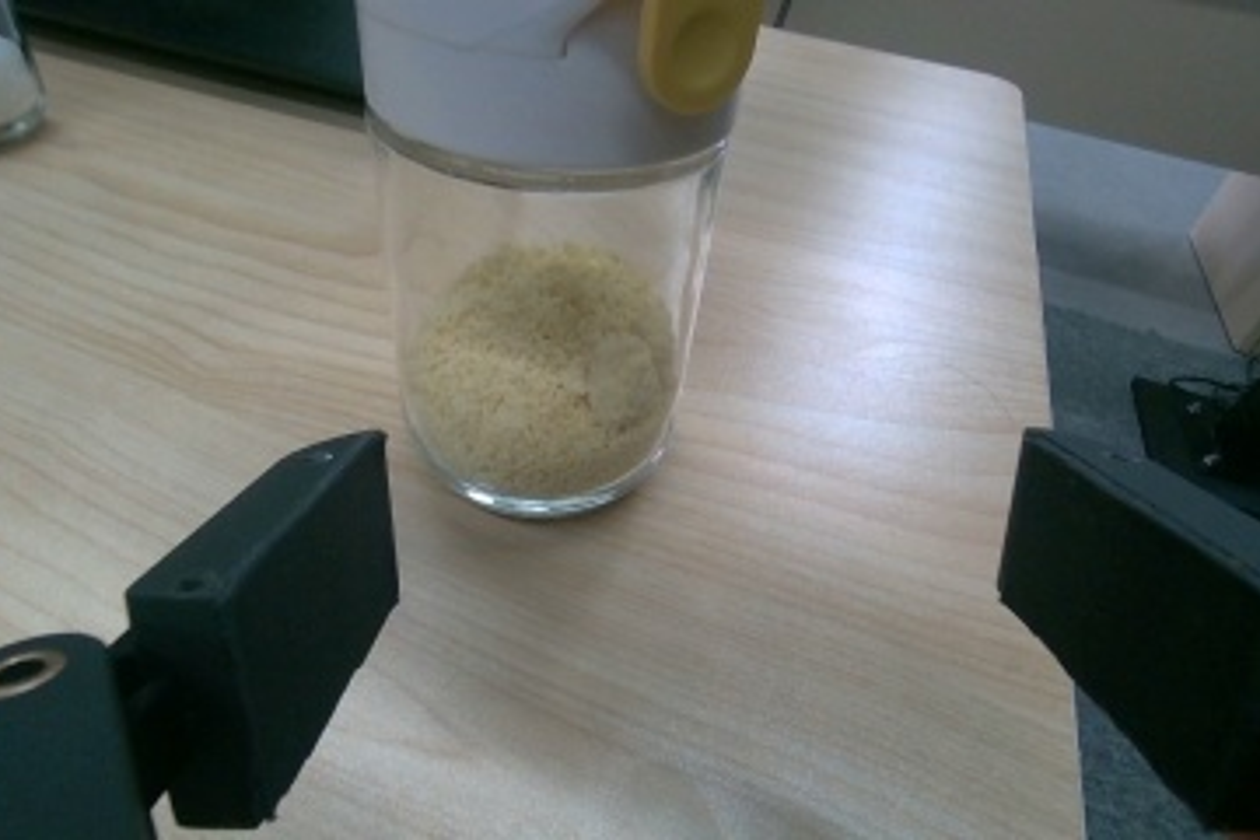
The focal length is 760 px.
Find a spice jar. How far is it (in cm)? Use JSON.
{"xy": [551, 113], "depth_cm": 9.9}
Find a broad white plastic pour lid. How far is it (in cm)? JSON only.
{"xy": [519, 82], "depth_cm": 9.7}
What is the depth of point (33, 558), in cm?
14.5
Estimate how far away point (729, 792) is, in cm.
12.8
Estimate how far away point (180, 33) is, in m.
0.325
